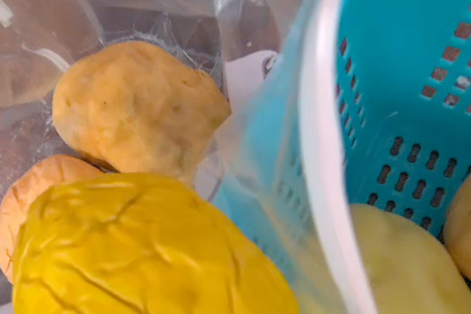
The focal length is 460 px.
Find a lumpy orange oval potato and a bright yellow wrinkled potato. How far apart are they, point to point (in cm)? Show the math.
Lumpy orange oval potato: at (141, 110), depth ≈ 20.8 cm
Bright yellow wrinkled potato: at (155, 306), depth ≈ 9.2 cm
Offset in the image plane ≈ 6.0 cm
Depth offset = 20.8 - 9.2 = 11.6 cm
Distance = sqrt(offset in the image plane^2 + depth offset^2) = sqrt(6.0^2 + 11.6^2) = 13.1 cm
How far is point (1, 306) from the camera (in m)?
0.29
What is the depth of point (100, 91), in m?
0.21
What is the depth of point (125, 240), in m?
0.10
